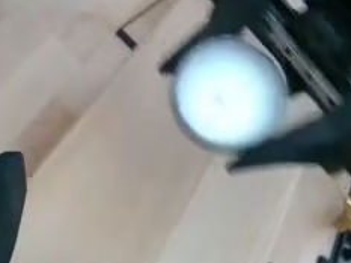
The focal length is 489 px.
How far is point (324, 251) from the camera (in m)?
0.655
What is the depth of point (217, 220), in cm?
38.2
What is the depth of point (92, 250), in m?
0.318
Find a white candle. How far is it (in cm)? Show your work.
Pixel: (225, 90)
Opposite edges: (174, 114), (281, 71)
Size in the image = √((281 − 174)² + (114 − 71)²) = 115 px
True size ≈ 6.0 cm
Depth = focal length × true size / size in the image = 489 × 6.0 / 115 = 25.5 cm
